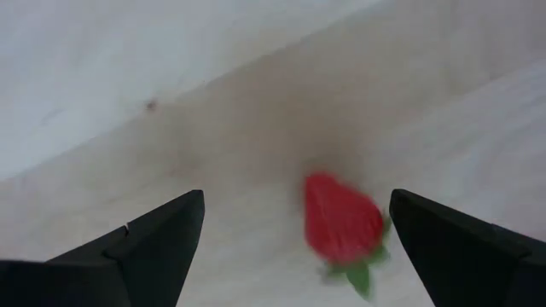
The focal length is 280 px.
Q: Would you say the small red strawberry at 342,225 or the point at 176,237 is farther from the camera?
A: the small red strawberry at 342,225
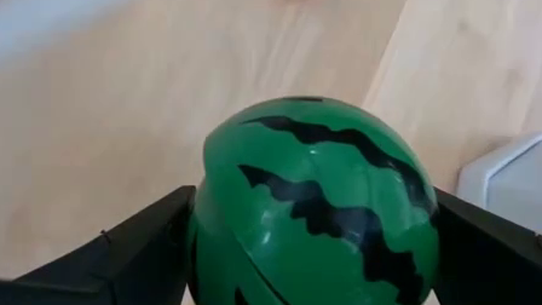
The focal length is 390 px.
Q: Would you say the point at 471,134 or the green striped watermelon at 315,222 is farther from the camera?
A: the point at 471,134
